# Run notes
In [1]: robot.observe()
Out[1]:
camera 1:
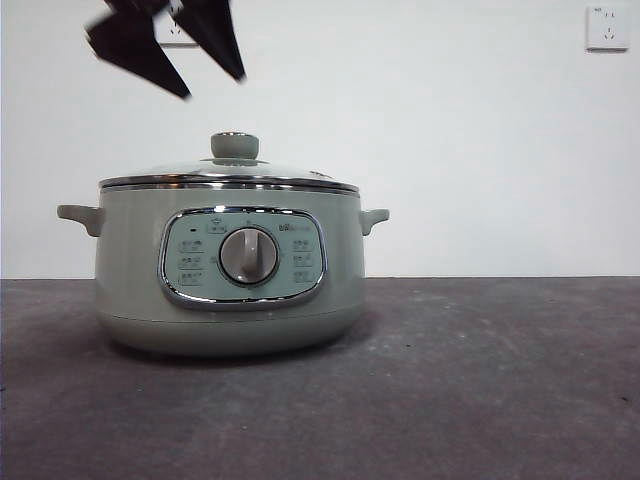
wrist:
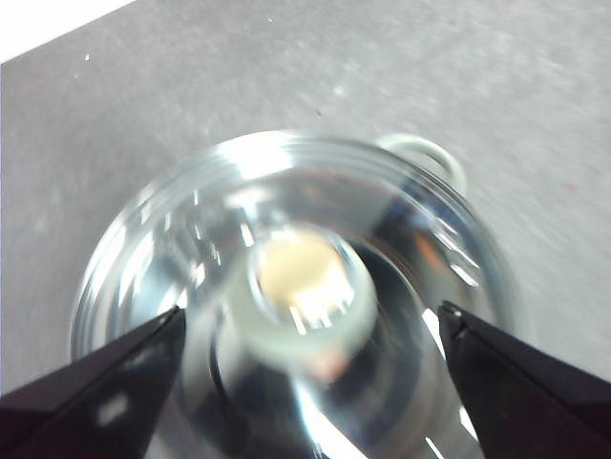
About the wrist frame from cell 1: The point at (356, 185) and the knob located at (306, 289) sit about 12.5 cm from each other.
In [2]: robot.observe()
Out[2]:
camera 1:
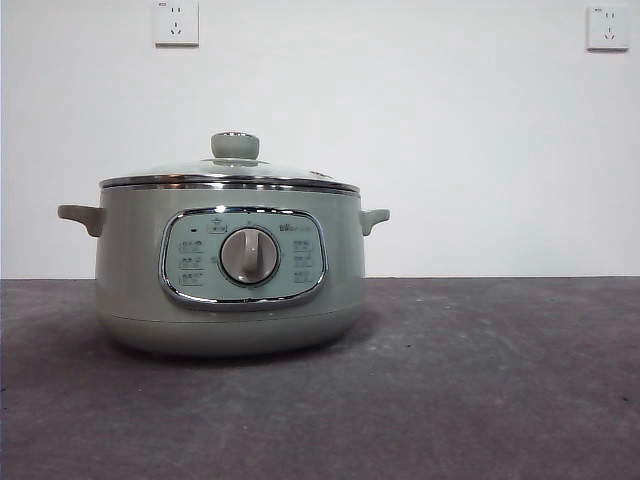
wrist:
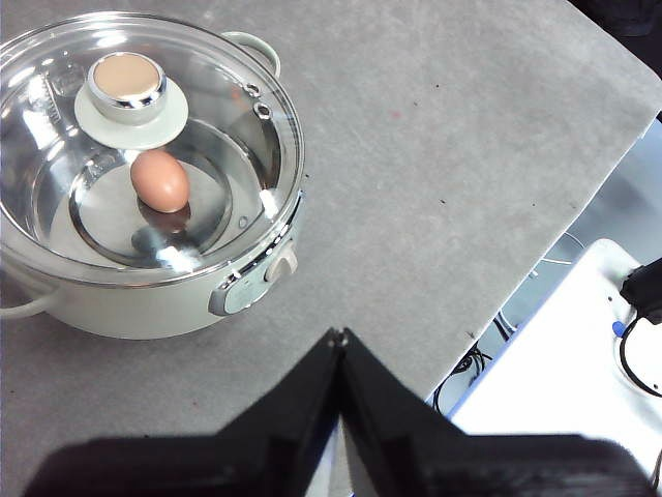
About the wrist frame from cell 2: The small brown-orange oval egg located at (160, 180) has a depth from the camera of 39.5 cm.
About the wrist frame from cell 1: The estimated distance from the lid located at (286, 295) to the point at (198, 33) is 45.9 cm.
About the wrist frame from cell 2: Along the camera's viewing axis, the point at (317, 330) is 45.4 cm out.
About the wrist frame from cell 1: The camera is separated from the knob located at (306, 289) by 18.3 cm.
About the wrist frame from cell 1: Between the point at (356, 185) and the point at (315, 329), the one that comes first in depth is the point at (315, 329).
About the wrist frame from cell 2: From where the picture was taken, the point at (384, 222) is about 52.6 cm away.
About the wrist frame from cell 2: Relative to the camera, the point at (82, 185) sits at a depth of 41.7 cm.
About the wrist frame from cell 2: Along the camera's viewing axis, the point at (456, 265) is 52.2 cm out.
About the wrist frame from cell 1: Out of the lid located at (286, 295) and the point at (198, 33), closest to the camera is the lid located at (286, 295).
